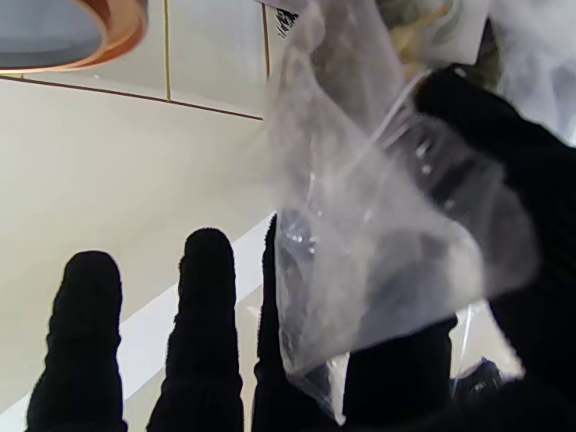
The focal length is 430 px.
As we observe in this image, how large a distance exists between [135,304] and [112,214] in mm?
79

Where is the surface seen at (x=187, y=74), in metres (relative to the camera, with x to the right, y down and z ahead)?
(-0.095, -0.134, 0.399)

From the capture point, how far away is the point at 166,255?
385mm

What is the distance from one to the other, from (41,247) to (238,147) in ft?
0.633

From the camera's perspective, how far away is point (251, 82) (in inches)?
17.25

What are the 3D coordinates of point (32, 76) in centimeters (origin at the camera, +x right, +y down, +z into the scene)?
(-20.1, -11.0, 33.7)

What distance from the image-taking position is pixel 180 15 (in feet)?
1.293

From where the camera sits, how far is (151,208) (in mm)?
382

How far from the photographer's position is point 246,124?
436 mm

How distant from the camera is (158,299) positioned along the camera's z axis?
376mm

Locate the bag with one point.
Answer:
[384,238]

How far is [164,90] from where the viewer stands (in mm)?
388

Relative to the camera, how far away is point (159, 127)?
38.9cm

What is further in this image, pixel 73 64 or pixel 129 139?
pixel 129 139

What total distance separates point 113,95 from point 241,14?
157 millimetres

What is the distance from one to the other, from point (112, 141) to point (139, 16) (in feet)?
0.950

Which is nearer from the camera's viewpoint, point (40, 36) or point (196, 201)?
point (40, 36)

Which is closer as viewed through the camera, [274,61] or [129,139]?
[129,139]
